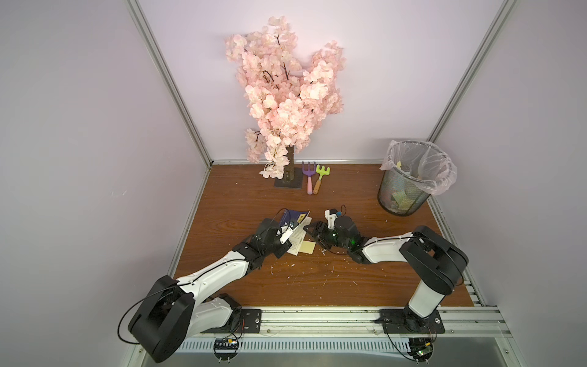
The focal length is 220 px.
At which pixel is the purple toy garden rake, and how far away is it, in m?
(309, 172), 1.185 m
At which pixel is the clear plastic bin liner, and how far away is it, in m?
(425, 165), 0.949 m
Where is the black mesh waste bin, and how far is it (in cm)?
(398, 194), 94.1 cm
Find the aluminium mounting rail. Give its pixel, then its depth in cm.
(281, 331), 74.0 cm
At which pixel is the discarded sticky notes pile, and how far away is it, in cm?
(404, 203), 91.7 cm
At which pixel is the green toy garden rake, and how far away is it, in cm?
(321, 172), 118.7 cm
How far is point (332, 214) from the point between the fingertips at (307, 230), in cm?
12.4
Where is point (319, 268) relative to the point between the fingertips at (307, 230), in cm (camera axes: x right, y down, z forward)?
4.5, 14.2, -2.2
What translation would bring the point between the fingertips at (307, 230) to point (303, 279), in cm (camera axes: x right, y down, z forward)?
-1.8, 17.4, -5.1
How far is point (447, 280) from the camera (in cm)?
45.4
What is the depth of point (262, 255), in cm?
65.9
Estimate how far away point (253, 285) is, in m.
0.832
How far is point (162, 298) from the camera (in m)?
0.438
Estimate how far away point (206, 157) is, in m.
1.225
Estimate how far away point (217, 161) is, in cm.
129.6
